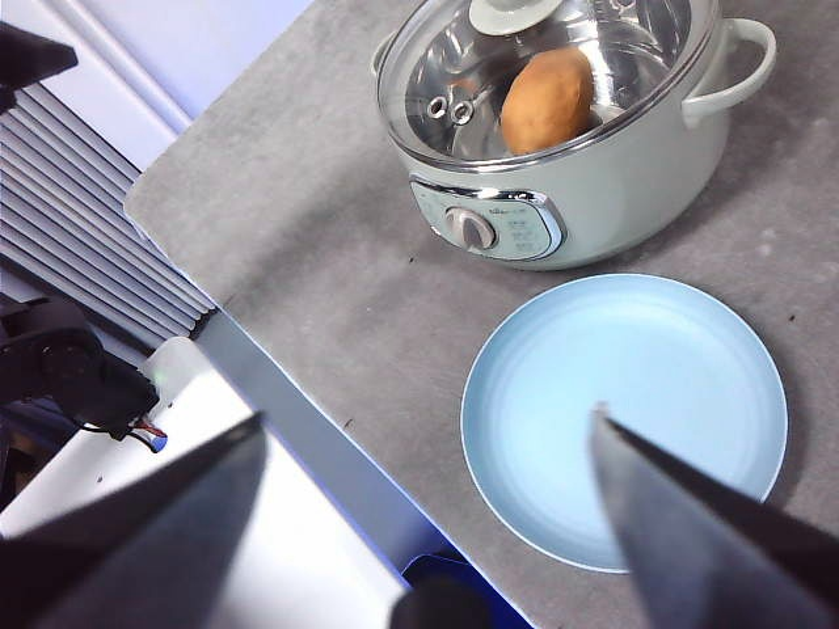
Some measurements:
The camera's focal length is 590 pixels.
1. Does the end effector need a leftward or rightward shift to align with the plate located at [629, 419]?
Hmm, right.
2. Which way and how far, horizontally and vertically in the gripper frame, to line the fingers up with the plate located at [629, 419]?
Shift 13.3 cm right and 13.5 cm down.
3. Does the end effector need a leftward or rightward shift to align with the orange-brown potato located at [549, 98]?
Hmm, right.
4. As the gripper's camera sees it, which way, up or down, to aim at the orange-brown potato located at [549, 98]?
In the picture, up.
